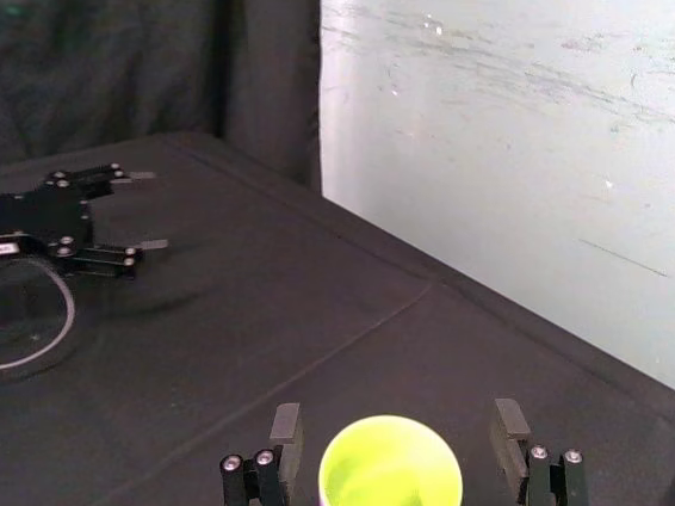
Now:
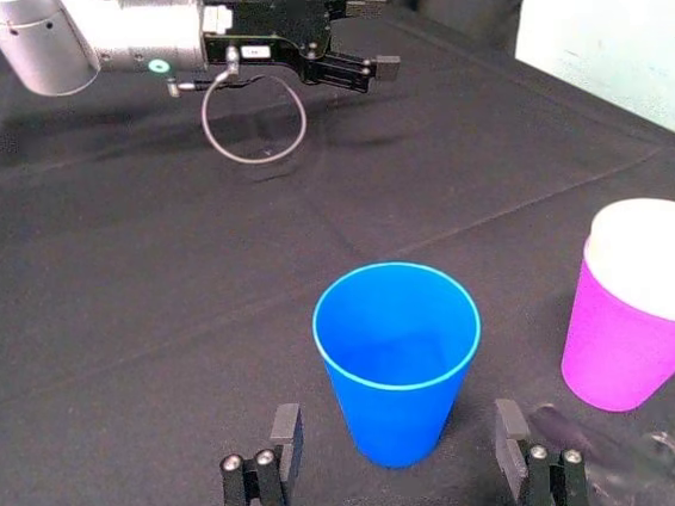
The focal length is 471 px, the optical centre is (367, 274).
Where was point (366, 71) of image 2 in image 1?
[130, 261]
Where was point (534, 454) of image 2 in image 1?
on the gripper
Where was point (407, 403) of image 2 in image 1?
out of view
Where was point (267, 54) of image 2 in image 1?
[13, 249]
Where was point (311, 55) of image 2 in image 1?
[64, 251]
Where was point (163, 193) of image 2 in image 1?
out of view
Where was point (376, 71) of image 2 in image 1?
[143, 257]
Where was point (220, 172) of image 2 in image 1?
out of view
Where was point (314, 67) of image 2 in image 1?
[69, 262]
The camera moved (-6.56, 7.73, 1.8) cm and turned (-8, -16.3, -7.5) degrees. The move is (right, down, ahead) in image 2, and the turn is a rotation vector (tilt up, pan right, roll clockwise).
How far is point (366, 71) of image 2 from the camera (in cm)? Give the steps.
Match in image 1: (130, 261)
Lens distortion: small
Without the rotation = (130, 261) rotated by (8, 16.3, 7.5) degrees = (285, 178)
Parallax in y = 178 − 71 = 107 px
Pixels from centre = 178 − 274 = -96 px
Depth = (focal length × move down − pixels from centre × move ahead) / parallax = (471 × 7.73 − (-96) × 1.8) / 107 = (3640.83 − (-172.8)) / 107 = 3813.63 / 107 = 35.6 cm
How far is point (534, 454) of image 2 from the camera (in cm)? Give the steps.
Match in image 1: it moves with the camera, so can't triangulate
Depth ≈ 15.3 cm
